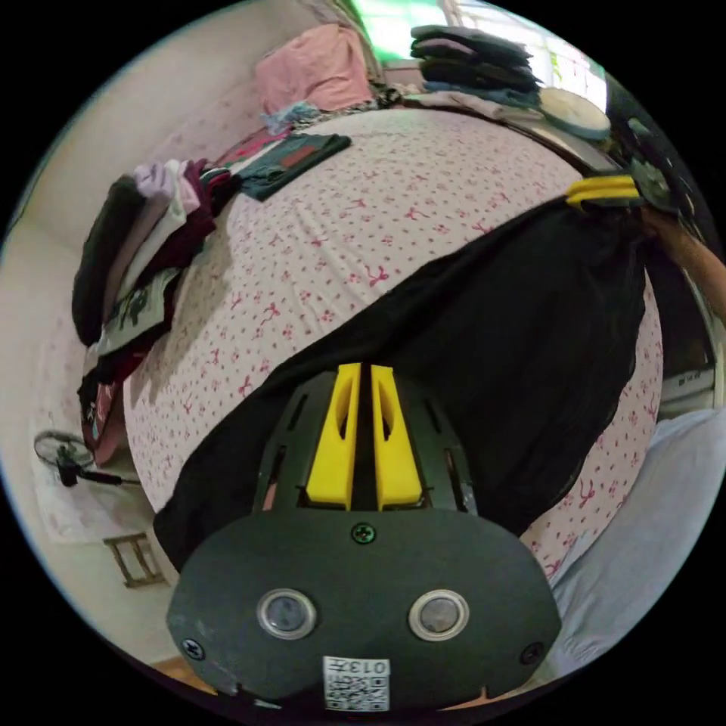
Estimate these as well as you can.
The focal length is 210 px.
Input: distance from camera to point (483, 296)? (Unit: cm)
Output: Maybe 21 cm.
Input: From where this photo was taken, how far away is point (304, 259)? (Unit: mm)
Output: I'd say 299 mm.
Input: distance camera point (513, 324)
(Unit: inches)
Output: Estimated at 8 in.
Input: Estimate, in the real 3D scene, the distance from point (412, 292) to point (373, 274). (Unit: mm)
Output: Roughly 64 mm in a straight line.
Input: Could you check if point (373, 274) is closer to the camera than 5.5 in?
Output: No.
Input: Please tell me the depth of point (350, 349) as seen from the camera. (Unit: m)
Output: The depth is 0.23 m.
